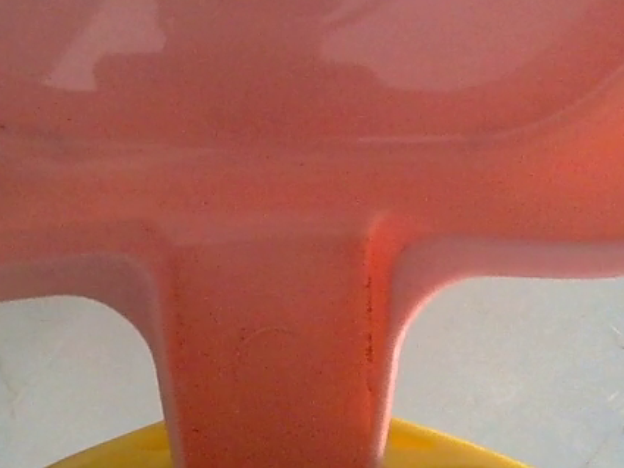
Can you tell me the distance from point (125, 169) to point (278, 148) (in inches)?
0.86

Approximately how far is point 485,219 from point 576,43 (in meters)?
0.038

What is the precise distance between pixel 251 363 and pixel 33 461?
107 millimetres

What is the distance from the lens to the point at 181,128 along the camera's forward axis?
8.5cm

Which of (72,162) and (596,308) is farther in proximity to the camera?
(596,308)

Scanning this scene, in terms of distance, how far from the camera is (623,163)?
73 mm

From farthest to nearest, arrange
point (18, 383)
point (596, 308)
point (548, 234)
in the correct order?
1. point (596, 308)
2. point (18, 383)
3. point (548, 234)

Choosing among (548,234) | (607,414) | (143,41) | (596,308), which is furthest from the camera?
(607,414)

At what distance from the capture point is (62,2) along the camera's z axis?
0.265ft

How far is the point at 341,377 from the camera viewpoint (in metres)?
0.066

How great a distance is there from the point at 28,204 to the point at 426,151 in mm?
54

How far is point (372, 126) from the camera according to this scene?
8.7 centimetres

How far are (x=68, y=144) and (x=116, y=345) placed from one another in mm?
58

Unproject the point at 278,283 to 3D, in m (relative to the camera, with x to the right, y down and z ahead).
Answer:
(-0.004, 0.005, 0.063)

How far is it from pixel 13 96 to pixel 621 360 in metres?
0.165

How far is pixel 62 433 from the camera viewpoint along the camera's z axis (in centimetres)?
13.7

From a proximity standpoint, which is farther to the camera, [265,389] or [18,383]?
[18,383]

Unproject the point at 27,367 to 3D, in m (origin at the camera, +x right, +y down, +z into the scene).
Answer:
(-0.063, 0.029, 0.123)

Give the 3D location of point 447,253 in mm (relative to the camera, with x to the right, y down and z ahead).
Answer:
(14, 2, 61)

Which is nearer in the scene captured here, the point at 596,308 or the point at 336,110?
the point at 336,110

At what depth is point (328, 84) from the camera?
8.7 cm

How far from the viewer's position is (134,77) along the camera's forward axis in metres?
0.084

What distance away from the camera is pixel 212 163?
80mm
